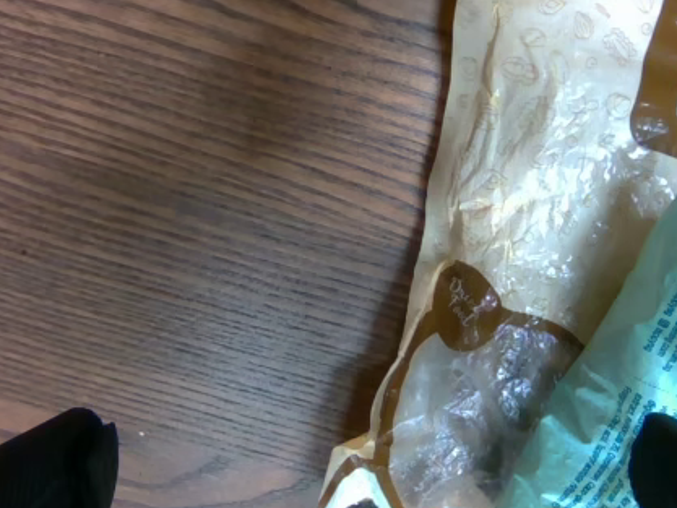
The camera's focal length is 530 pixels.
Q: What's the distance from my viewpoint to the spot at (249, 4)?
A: approximately 13.5 centimetres
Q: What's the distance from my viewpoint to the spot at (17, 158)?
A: approximately 15.4 centimetres
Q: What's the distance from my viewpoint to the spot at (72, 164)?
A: approximately 15.3 centimetres
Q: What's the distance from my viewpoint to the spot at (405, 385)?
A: approximately 15.1 centimetres
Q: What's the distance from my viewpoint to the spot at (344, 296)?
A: approximately 16.0 centimetres
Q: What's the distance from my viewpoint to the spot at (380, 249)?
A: approximately 15.5 centimetres
